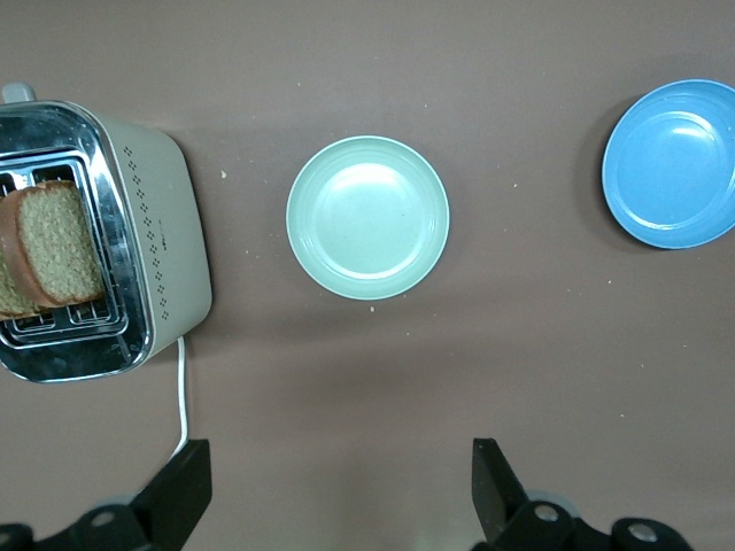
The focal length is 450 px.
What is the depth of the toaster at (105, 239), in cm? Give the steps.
True size ~ 23.7 cm
Edge pixels: (105, 116), (105, 374)
Size in the image = 374 - 116 = 258 px
Distance = focal length * true size / size in the image = 450 * 23.7 / 258 = 41.3 cm
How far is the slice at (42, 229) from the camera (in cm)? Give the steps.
True size ~ 10.1 cm
Edge pixels: (31, 187), (63, 305)
Size in the image = sqrt((63 - 31)**2 + (305 - 187)**2) = 122 px
Distance = focal length * true size / size in the image = 450 * 10.1 / 122 = 37.3 cm
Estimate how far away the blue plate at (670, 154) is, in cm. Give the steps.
True size ~ 19.3 cm
Edge pixels: (668, 84), (668, 248)
Size in the image = 248 - 84 = 164 px
Distance = focal length * true size / size in the image = 450 * 19.3 / 164 = 53.0 cm
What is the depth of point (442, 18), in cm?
52.2
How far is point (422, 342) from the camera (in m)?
0.59
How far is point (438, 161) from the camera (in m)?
0.55
